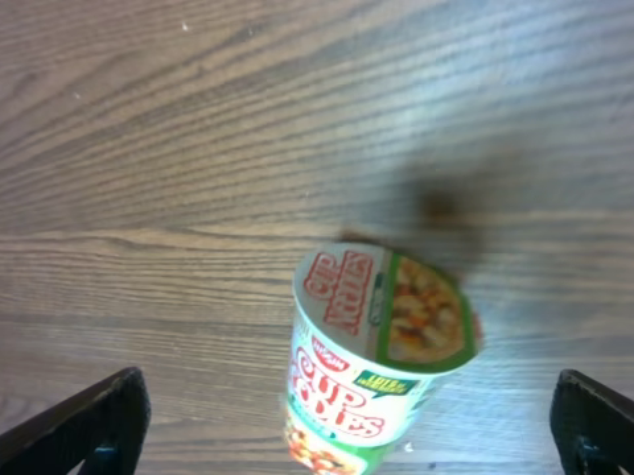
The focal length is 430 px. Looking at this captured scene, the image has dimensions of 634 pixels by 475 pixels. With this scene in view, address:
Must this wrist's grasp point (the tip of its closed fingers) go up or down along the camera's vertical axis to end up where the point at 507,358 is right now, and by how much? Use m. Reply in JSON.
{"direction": "down", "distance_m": 0.038}

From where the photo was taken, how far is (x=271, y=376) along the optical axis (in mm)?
318

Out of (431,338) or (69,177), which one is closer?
(431,338)

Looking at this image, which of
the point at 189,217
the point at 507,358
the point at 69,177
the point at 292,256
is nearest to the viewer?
the point at 507,358

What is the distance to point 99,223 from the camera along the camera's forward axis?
1.108ft

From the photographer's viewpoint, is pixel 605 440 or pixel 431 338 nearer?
pixel 605 440

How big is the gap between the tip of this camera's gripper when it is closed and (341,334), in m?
0.090

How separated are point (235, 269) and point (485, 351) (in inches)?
6.78

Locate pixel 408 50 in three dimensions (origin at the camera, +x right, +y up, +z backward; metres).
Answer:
(0.049, 0.099, -0.224)

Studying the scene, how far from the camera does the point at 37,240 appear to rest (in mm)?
368

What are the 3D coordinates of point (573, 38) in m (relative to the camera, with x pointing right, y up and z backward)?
(0.123, 0.095, -0.195)

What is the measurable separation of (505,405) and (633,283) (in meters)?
0.105

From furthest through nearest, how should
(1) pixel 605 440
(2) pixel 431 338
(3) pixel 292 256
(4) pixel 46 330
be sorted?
(4) pixel 46 330
(3) pixel 292 256
(2) pixel 431 338
(1) pixel 605 440

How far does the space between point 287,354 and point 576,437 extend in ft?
0.790

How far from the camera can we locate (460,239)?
0.240 m

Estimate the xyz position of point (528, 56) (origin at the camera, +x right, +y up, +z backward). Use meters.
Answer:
(0.105, 0.090, -0.204)

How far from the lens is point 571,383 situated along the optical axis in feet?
0.274

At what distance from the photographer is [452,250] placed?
9.60 inches

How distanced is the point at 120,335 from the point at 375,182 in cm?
25.3

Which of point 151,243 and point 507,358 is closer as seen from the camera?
point 507,358

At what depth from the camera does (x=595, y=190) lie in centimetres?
20.8

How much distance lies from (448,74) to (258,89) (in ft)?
0.368

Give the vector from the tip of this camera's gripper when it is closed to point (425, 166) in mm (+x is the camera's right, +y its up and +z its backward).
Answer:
(55, 74, -142)

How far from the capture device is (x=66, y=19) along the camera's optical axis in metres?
0.298

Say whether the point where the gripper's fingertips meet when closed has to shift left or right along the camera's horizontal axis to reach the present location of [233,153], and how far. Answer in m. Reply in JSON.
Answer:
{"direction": "left", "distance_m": 0.060}

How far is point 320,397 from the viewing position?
0.196 meters

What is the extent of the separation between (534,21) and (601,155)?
7.4cm
